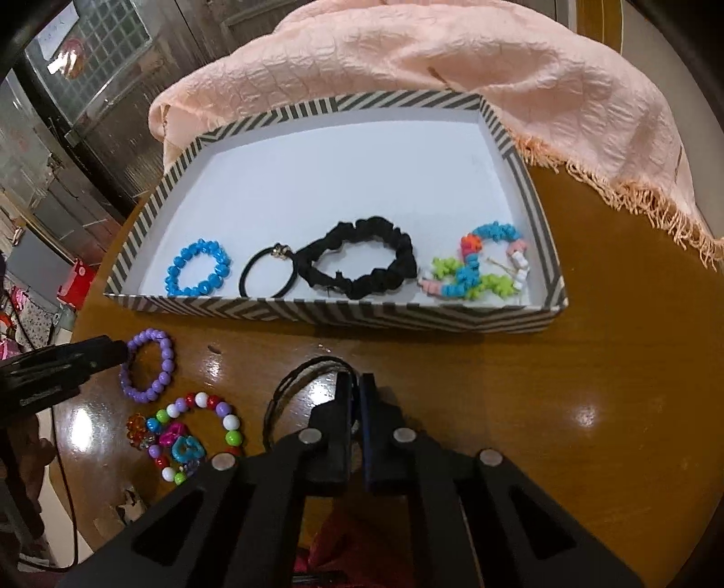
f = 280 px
<question>For this image, is the camera closer to pixel (195, 274) or not, when compared with pixel (179, 196)?
[a] No
[b] Yes</question>
<answer>[b]</answer>
<question>Could you figure out which of pixel (425, 174) and pixel (239, 398) is farther away?
[a] pixel (239, 398)
[b] pixel (425, 174)</question>
<answer>[b]</answer>
<question>Guess how far pixel (360, 161) is from the lens.
[a] 63 mm
[b] 213 mm
[c] 116 mm</question>
<answer>[b]</answer>
<question>Depth of pixel (390, 202) from the viewer?
[a] 133 mm
[b] 262 mm
[c] 187 mm</question>
<answer>[c]</answer>
<question>Please verify whether the lens is less than 300 mm from pixel (491, 337).
[a] Yes
[b] No</question>
<answer>[a]</answer>
